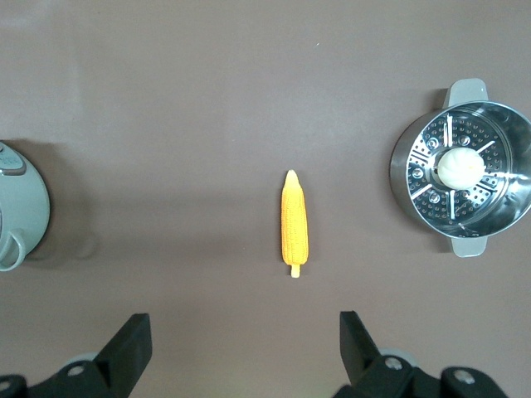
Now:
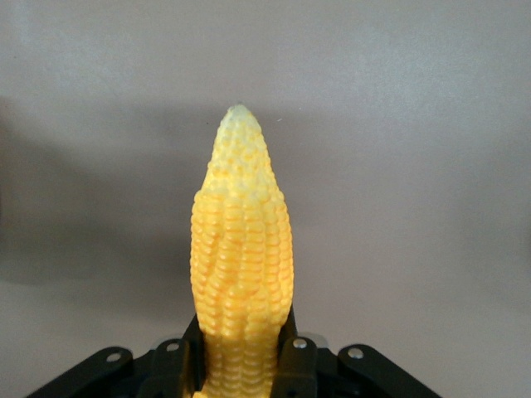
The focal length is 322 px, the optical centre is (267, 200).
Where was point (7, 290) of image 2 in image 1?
[56, 276]
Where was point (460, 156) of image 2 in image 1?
[334, 147]
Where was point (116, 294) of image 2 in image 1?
[139, 265]
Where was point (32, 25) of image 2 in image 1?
[88, 98]
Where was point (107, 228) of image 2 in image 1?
[133, 218]
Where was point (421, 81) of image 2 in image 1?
[307, 111]
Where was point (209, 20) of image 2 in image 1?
[192, 88]
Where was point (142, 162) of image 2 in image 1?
[156, 171]
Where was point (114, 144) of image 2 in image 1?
[138, 162]
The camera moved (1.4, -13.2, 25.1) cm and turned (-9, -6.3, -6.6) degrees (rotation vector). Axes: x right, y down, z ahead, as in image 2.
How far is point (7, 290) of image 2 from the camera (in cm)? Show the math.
Match in image 1: (56, 276)
Lens distortion: small
With the camera's turn undone = (56, 276) rotated by (9, 6.3, 6.6) degrees = (103, 200)
Shift in x = 103 − 7 = 96 px
Pixels from centre = 103 − 267 = -164 px
Depth = (focal length × move right − pixels from centre × move ahead) / shift = (322 × 1.4 − (-164) × 25.1) / 96 = (450.8 − (-4116.4)) / 96 = 4567.2 / 96 = 47.6 cm
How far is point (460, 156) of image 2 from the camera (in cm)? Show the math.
Match in image 1: (334, 147)
Lens distortion: small
With the camera's turn undone = (334, 147) rotated by (9, 6.3, 6.6) degrees = (384, 102)
Shift in x = 384 − 460 = -76 px
Pixels from centre = 384 − 267 = 117 px
Depth = (focal length × move right − pixels from centre × move ahead) / shift = (322 × 1.4 − 117 × 25.1) / (-76) = (450.8 − 2936.7) / (-76) = -2485.9 / (-76) = 32.7 cm
